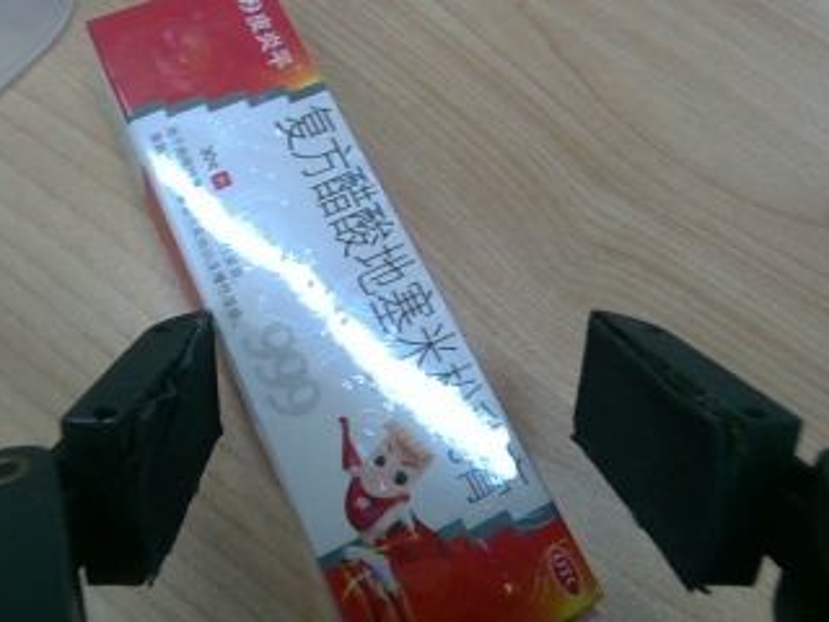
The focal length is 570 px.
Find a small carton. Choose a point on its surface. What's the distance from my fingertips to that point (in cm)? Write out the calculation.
Where the fingertips would meet: pixel (395, 343), depth ≈ 11.2 cm
Small carton: pixel (441, 540), depth ≈ 9.1 cm
Forward = object depth - fingertip depth = 9.1 - 11.2 = -2.1 cm
Right of the fingertips ≈ 0.6 cm
Down from the fingertips ≈ 3.1 cm
Total distance = sqrt(forward^2 + right^2 + down^2) = sqrt((-2.1)^2 + 0.6^2 + 3.1^2) = 3.8 cm
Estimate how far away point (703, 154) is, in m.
0.143
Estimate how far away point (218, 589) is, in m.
0.109
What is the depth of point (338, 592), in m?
0.089
